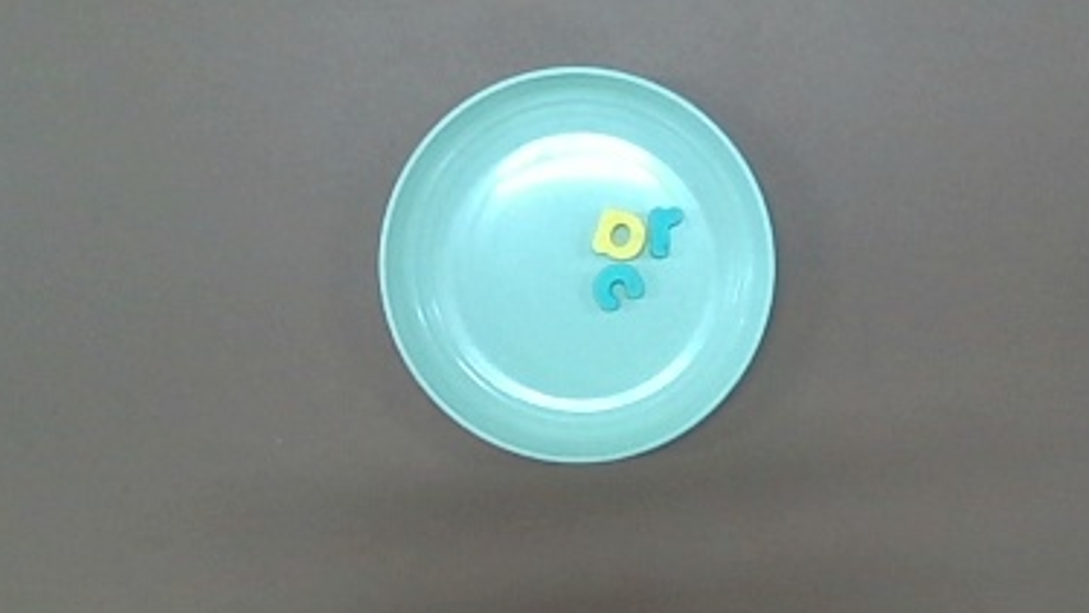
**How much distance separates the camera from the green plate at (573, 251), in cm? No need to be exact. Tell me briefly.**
The estimated depth of the green plate at (573, 251) from the camera is 58 cm.

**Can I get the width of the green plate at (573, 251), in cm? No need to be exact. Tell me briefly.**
Width-wise, the green plate at (573, 251) comes in at 20 cm.

